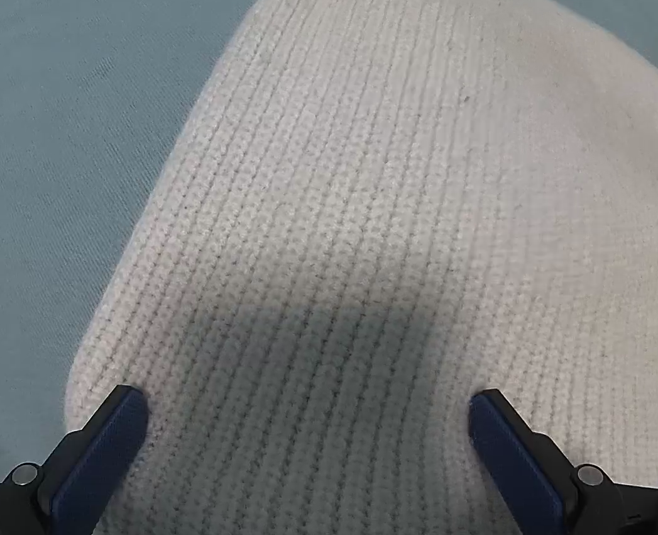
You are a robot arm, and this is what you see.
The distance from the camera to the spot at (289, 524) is 7.8 cm.
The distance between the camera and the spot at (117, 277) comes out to 9.8 cm.
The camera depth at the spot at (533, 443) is 7.4 cm.
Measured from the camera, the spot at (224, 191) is 10.7 cm away.
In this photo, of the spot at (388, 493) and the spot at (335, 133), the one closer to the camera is the spot at (388, 493).
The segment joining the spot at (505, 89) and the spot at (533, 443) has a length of 12.5 cm.
